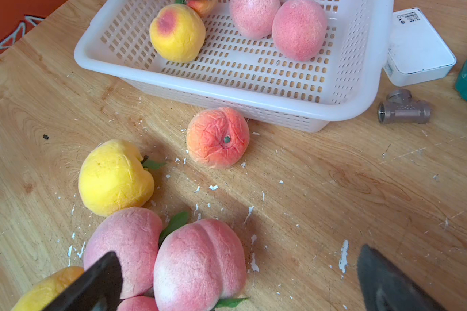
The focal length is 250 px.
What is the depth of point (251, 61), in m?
0.379
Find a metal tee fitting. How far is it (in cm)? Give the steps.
Pixel: (404, 108)
Endpoints: (404, 88), (404, 122)
Apparent span = 122 - 88 = 34 px
True span ≈ 3.7 cm
Depth = focal length × true span / apparent span = 250 × 3.7 / 34 = 27.2 cm
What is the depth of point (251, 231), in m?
0.269
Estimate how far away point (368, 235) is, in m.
0.247
